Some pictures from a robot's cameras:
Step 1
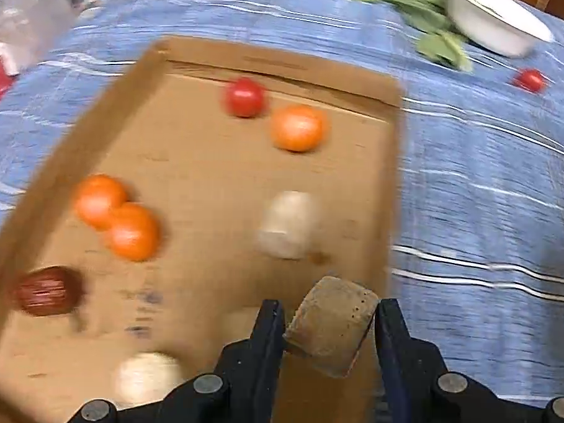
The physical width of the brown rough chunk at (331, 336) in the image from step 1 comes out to 22mm.
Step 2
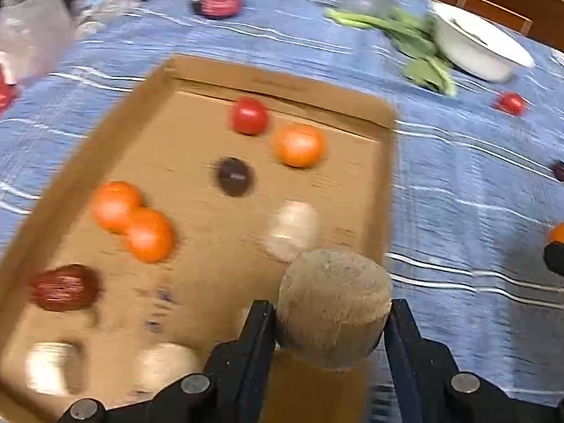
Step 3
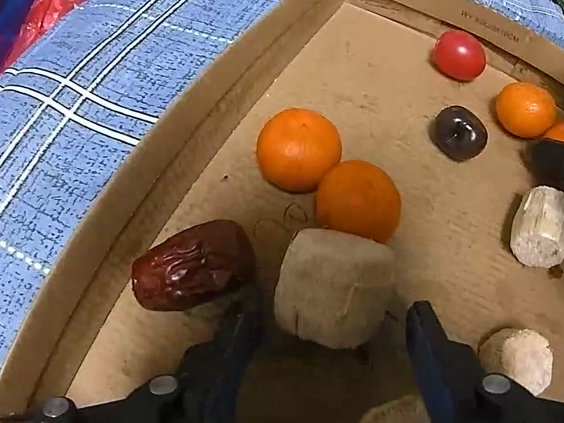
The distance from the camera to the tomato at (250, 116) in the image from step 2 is 284mm.
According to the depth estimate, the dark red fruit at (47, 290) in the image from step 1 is 155mm from the camera.
